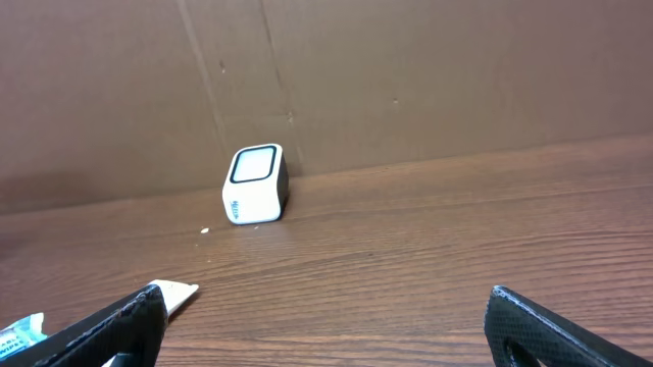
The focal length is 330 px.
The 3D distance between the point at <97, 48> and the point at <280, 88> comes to 35.5 centimeters.
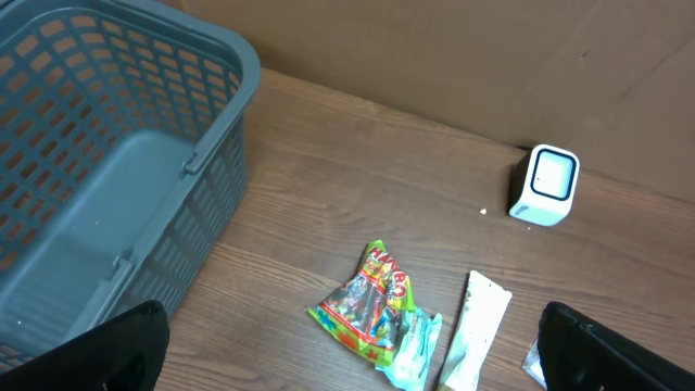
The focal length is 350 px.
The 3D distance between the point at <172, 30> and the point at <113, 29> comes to 9.6 centimeters.
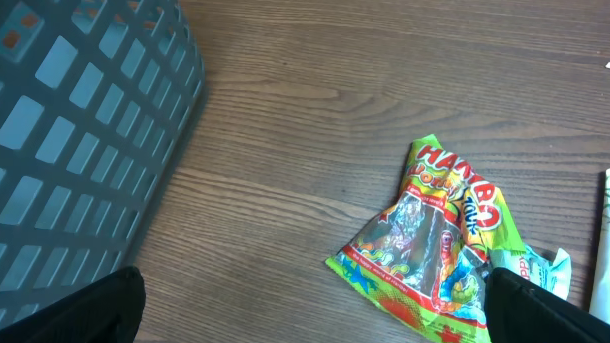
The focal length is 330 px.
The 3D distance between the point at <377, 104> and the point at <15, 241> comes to 31.4 centimeters.
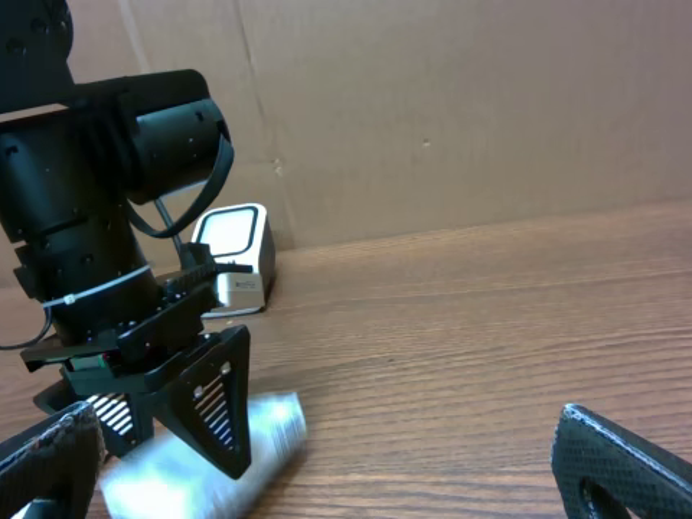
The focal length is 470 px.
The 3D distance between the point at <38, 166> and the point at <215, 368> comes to 12.4 centimeters.
